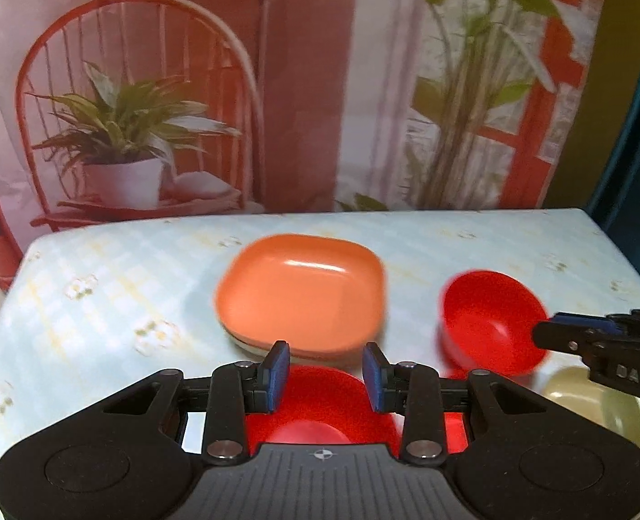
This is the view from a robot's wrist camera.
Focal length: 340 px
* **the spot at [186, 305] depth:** 13.0 inches.
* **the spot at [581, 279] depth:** 15.2 inches.
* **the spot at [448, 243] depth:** 16.8 inches.
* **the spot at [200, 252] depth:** 15.3 inches.
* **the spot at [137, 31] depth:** 12.2 inches.
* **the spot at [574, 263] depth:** 16.1 inches.
